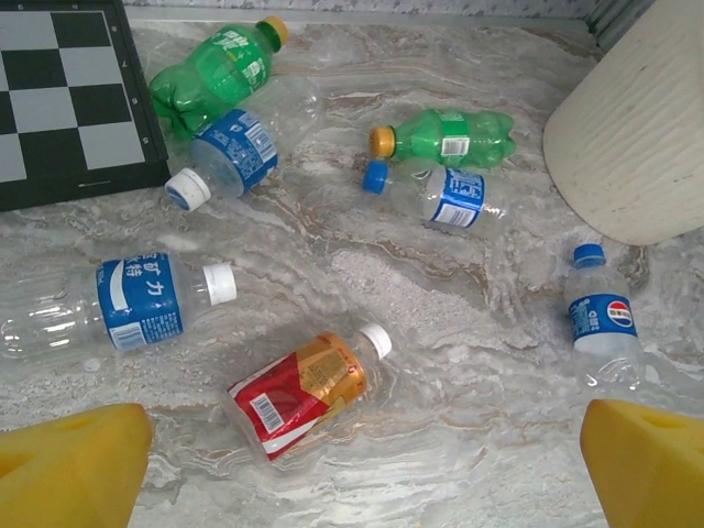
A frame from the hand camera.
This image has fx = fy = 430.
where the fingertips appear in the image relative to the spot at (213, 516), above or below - Above.
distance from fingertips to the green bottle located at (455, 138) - 38.9 cm.
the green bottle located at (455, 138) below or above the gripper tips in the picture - Above.
